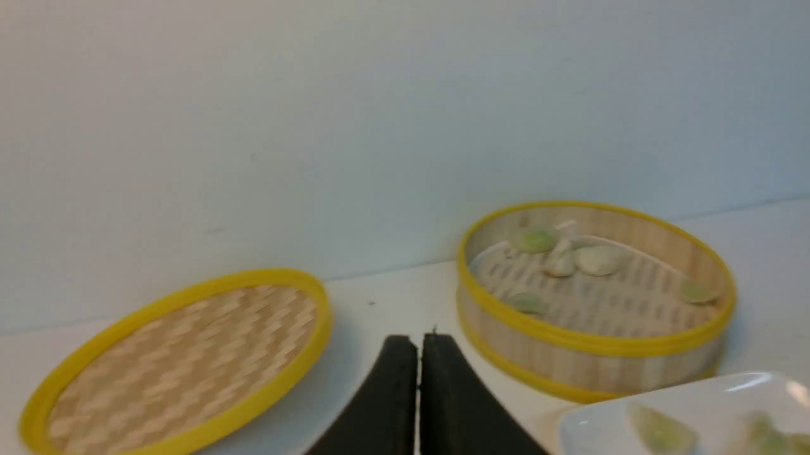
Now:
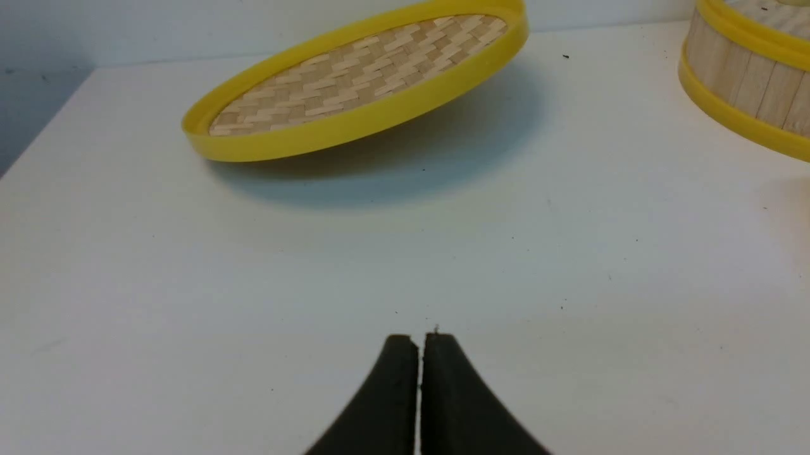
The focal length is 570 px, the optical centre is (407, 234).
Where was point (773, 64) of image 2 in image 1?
[513, 329]
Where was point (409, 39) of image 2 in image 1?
[235, 305]
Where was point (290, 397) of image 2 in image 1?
out of view
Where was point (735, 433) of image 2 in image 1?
out of view
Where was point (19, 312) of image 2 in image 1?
out of view
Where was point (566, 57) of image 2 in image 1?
[372, 303]
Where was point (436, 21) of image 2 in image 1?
[259, 289]
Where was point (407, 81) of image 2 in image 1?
[237, 355]
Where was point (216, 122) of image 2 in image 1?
[53, 417]
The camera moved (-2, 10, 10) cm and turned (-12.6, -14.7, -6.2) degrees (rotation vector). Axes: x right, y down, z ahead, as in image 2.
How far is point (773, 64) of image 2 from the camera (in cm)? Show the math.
Same point in image 1: (513, 329)
Lens distortion: small
Corrected for the turn = (513, 329) rotated by (12.6, 14.7, 6.2) degrees = (668, 225)
Parallax in y = 225 - 64 = 161 px
Pixels from centre = 225 - 234 = -9 px
Depth = (focal length * move down - pixels from centre * move ahead) / parallax = (570 * 10 - (-9) * 10) / 161 = (5700 - (-90)) / 161 = 5790 / 161 = 36.0 cm
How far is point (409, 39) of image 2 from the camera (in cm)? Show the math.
Same point in image 1: (235, 305)
Lens distortion: small
Corrected for the turn = (235, 305) rotated by (12.6, 14.7, 6.2) degrees = (387, 168)
Parallax in y = 168 - 39 = 129 px
Pixels from centre = 168 - 234 = -66 px
Depth = (focal length * move down - pixels from centre * move ahead) / parallax = (570 * 10 - (-66) * 10) / 129 = (5700 - (-660)) / 129 = 6360 / 129 = 49.3 cm
